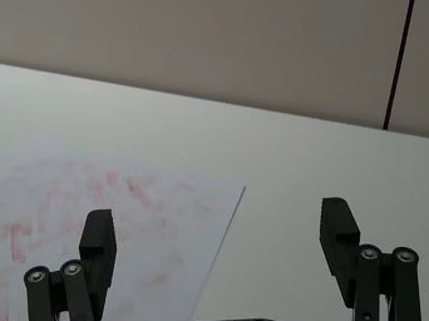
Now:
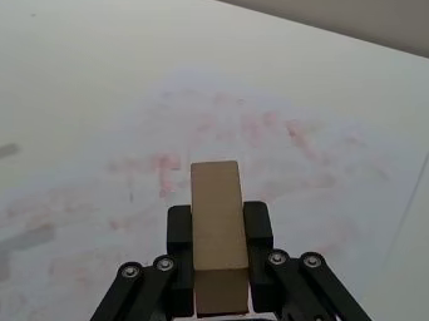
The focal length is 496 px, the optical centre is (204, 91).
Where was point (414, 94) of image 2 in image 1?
[235, 140]
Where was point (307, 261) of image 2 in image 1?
on the gripper
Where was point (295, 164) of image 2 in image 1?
[133, 213]
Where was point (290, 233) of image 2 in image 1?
[127, 272]
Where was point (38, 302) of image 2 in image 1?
out of view
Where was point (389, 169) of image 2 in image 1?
[212, 206]
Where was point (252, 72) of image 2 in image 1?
[98, 137]
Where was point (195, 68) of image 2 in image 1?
[45, 140]
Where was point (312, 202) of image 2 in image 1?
[147, 243]
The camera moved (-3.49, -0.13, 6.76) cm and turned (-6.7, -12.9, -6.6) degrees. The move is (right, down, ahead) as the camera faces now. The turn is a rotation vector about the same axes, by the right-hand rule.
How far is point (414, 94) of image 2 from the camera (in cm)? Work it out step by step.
Same point in image 1: (235, 140)
Lens distortion: small
Corrected for the turn = (235, 140) rotated by (6.7, 12.9, 6.6) degrees = (347, 92)
Shift in x = 347 − 414 = -67 px
Pixels from centre = 347 − 204 = 143 px
Depth = (focal length × move right − pixels from centre × move ahead) / shift = (496 × (-3.49) − 143 × 6.76) / (-67) = (-1731.04 − 966.68) / (-67) = -2697.72 / (-67) = 40.3 cm
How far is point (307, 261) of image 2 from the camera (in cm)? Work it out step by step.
Same point in image 1: it moves with the camera, so can't triangulate
Depth ≈ 14.2 cm
